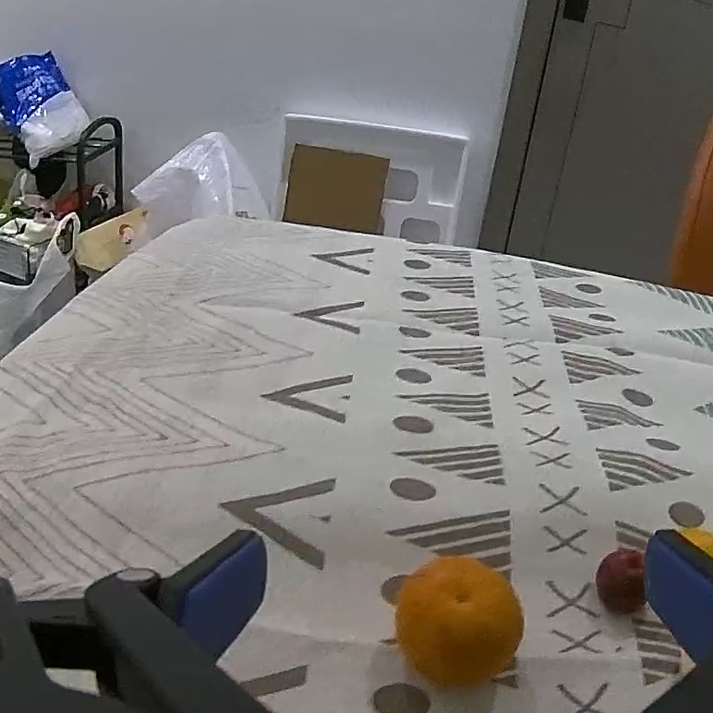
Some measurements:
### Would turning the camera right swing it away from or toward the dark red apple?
Toward.

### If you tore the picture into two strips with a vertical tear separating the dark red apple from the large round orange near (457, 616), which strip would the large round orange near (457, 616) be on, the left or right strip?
Left.

